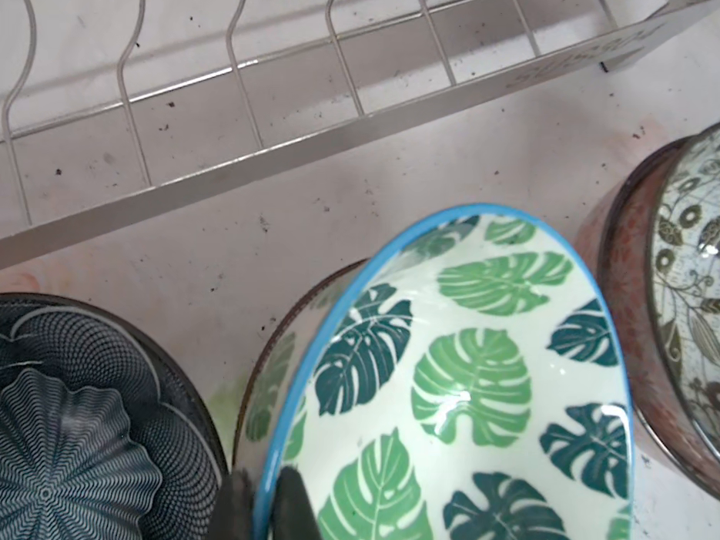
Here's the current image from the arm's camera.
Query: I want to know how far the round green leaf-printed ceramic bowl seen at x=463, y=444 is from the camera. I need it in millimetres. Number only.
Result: 175
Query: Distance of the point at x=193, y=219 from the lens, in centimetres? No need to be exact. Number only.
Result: 20
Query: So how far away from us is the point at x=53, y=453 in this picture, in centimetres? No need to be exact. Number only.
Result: 16
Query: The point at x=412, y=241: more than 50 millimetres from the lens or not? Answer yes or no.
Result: Yes
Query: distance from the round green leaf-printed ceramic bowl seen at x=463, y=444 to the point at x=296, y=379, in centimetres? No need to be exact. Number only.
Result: 10
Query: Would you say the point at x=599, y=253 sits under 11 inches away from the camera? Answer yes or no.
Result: Yes
